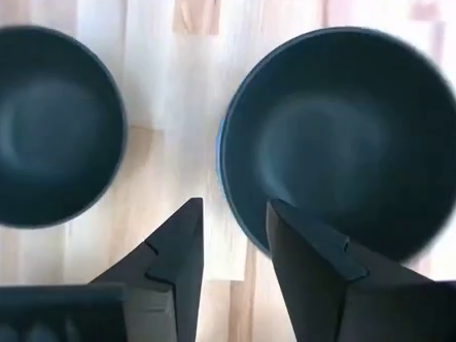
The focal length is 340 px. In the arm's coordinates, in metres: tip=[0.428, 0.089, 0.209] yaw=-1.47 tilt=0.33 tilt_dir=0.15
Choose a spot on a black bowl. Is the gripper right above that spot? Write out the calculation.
Black bowl: pixel (26, 142)
Going straight down, the gripper lands at: (229, 177)
Gap right in the image ≈ -0.178 m
Gap up in the image ≈ 0.024 m
Image right, in the arm's axes = (cos(yaw), sin(yaw)) = (cos(-1.47), sin(-1.47)) = (0.101, -0.995)
Image up, in the arm's axes = (-sin(yaw), cos(yaw)) = (0.995, 0.101)
Move = gap right * image right + gap up * image up = -0.178 * (0.101, -0.995) + 0.024 * (0.995, 0.101) = (0.006, 0.180) m
Target = tip + move = (0.428, 0.089) + (0.006, 0.180) = (0.434, 0.269) m
Length of the move = sqrt(0.006^2 + 0.180^2) = 0.180 m
Lined up (within 0.02 m)? 0.180 >= 0.02, so no
